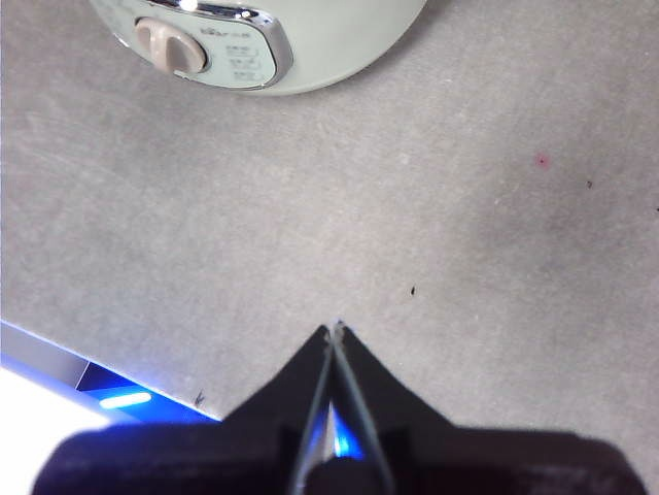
(1) Does the spot at column 90, row 351 sit beyond the 10cm mark from the camera? Format: JSON
Solution: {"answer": true}
(2) Estimate the distance from the camera to the pot at column 310, row 42. I need it in cm. Format: JSON
Solution: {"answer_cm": 26.9}
(3) Distance of the spot at column 208, row 297 relative to the spot at column 146, row 163 (cm)? Format: JSON
Solution: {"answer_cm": 10.9}
